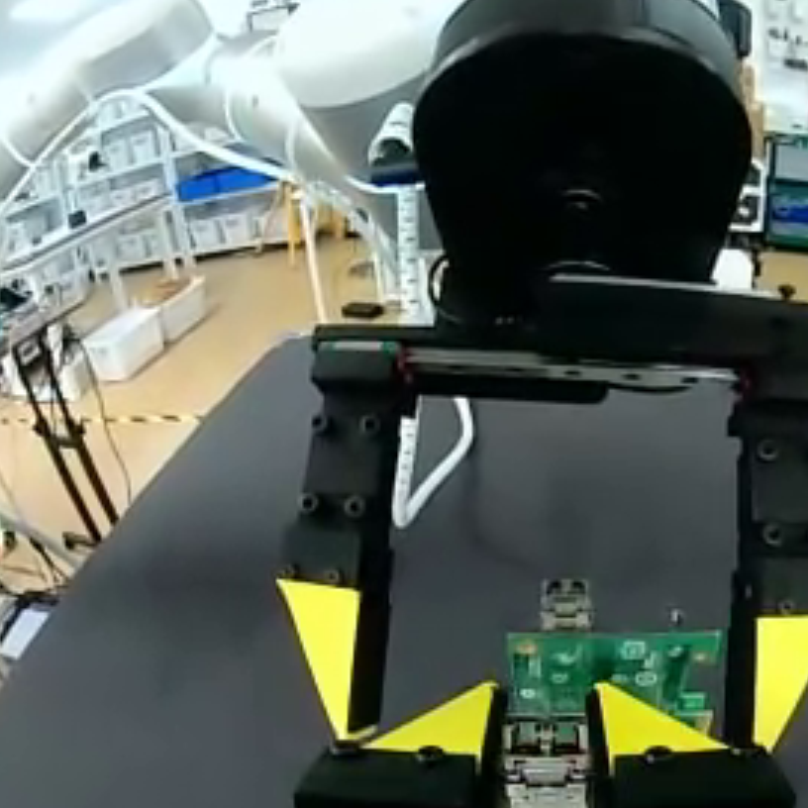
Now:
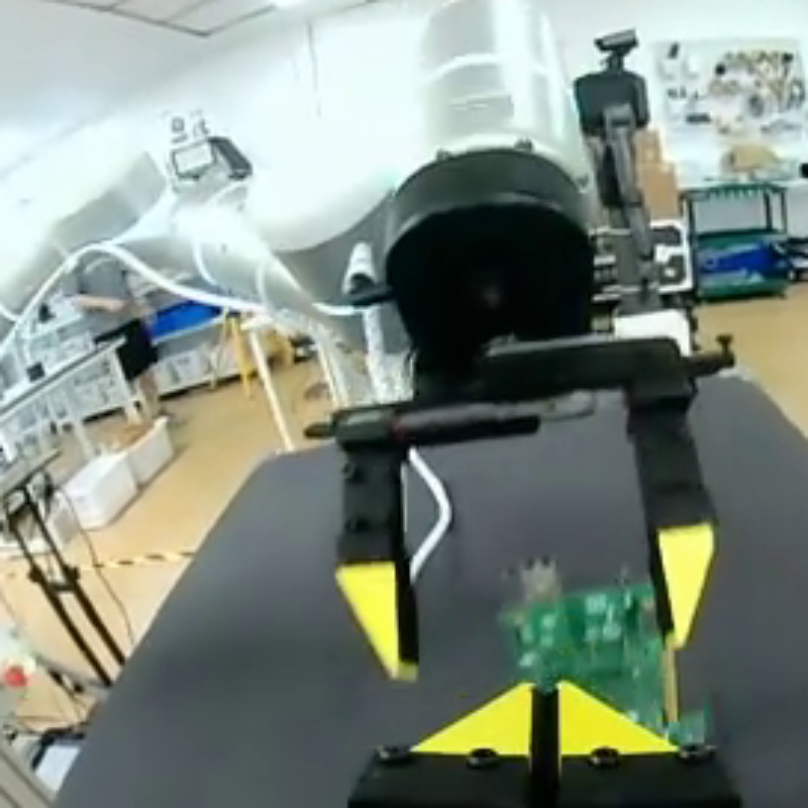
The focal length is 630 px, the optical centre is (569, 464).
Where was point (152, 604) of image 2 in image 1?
[147, 474]
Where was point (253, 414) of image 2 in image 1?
[294, 285]
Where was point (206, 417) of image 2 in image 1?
[246, 281]
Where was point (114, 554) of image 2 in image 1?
[127, 409]
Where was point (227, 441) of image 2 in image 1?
[262, 308]
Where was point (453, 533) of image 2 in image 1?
[473, 463]
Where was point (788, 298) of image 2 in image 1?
out of view
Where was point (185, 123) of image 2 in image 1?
out of view
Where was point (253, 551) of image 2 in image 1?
[251, 446]
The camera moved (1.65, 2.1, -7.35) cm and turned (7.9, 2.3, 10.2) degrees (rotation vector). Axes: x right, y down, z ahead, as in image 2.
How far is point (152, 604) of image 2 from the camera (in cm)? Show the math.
Same point in image 1: (147, 474)
Lens distortion: too large to triangulate
Depth by eye ≈ 185.3 cm
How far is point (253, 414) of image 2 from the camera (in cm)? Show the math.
Same point in image 1: (294, 285)
Lens distortion: too large to triangulate
Depth by eye ≈ 338.1 cm
